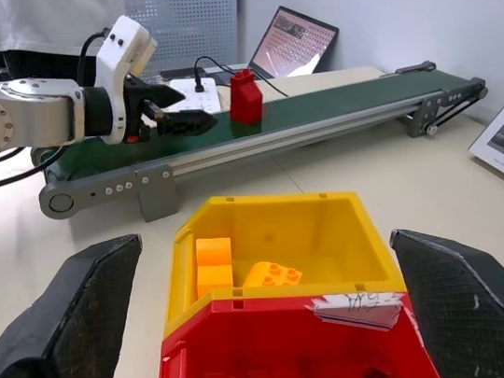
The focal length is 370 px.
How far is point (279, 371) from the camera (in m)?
0.265
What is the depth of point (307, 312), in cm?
23.5
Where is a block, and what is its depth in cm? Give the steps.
Position in the image: (265, 273)
Opposite edges: (248, 274), (300, 272)
Apparent size = sqrt((300 - 248)^2 + (274 - 272)^2) = 52 px
Physical size: about 4.5 cm
Depth = focal length * physical size / apparent size = 370 * 4.5 / 52 = 32.0 cm
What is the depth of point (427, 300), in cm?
8.4
